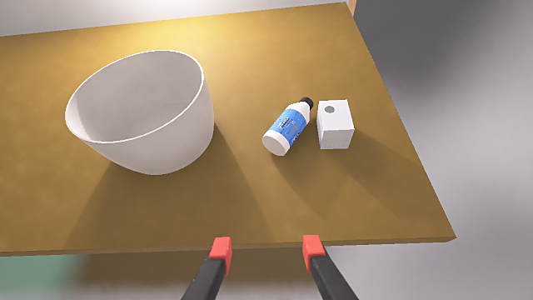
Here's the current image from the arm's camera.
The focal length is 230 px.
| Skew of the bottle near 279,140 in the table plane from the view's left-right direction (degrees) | 56 |
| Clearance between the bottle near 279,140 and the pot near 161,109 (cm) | 10.5 |
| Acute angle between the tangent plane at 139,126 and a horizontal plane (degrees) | 1 |
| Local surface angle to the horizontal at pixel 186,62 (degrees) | 89 |
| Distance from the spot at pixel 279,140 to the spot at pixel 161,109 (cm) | 32.3 |
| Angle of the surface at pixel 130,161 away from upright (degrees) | 6 |
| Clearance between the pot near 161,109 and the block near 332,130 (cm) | 20.9 |
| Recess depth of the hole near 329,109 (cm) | 1.0 |
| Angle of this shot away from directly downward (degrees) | 35 |
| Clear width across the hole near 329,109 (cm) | 1.9 |
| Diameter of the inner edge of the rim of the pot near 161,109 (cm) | 23.2 |
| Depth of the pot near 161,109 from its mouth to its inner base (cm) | 12.7 |
